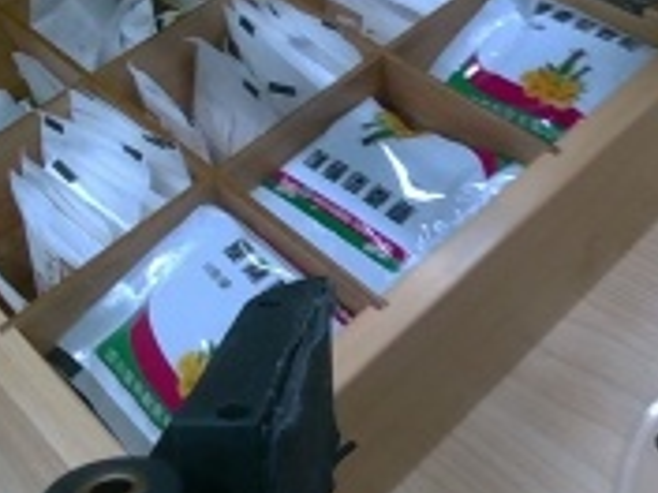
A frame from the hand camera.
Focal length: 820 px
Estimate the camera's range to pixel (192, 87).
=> 12.0 inches
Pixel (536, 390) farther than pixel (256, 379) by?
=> 7.2 inches
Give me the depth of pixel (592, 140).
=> 8.9 inches
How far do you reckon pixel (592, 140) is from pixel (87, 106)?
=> 6.2 inches
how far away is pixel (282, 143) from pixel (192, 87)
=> 2.7 inches
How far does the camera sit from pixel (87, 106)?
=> 10.7 inches
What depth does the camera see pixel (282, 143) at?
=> 9.9 inches
